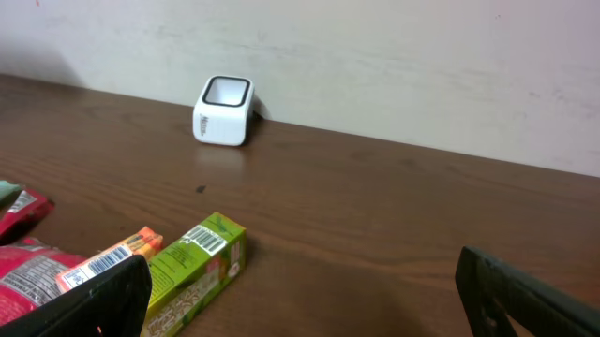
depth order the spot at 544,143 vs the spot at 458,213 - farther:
The spot at 544,143.
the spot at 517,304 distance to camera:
7.1 centimeters.
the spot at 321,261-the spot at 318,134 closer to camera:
The spot at 321,261.
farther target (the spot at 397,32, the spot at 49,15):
The spot at 49,15.
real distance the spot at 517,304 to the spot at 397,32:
50.2 centimeters.
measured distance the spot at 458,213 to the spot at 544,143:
27.3 centimeters.
